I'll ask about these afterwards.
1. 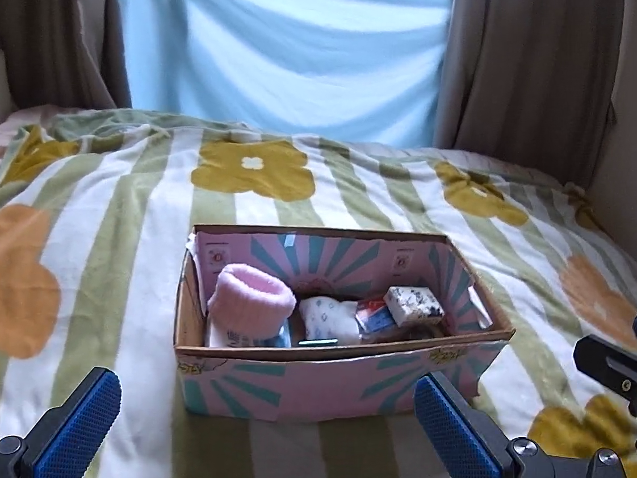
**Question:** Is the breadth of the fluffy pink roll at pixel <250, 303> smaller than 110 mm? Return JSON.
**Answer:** {"answer": true}

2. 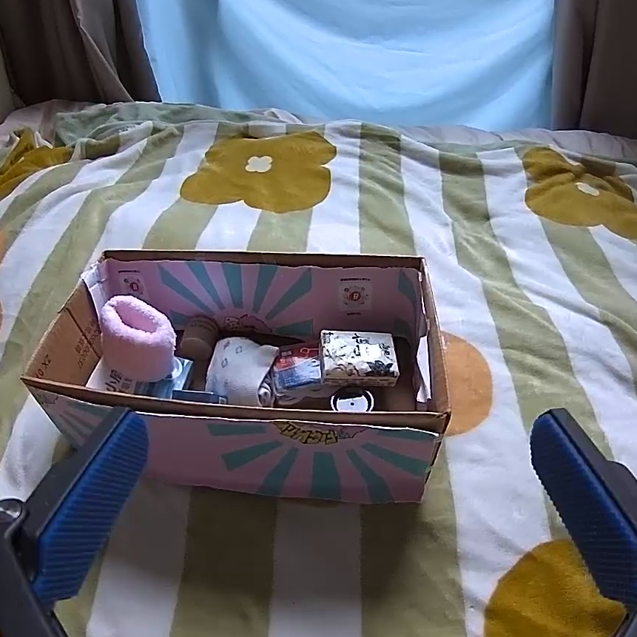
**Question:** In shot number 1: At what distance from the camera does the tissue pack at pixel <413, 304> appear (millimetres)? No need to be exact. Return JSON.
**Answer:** {"answer_mm": 370}

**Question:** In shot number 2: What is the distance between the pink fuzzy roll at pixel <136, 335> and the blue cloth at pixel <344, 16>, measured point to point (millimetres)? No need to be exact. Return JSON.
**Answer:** {"answer_mm": 960}

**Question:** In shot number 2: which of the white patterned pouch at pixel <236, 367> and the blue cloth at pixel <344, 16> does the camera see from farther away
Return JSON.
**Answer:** {"answer": "blue cloth"}

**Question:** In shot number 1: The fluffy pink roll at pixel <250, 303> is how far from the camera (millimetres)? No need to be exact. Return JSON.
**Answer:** {"answer_mm": 316}

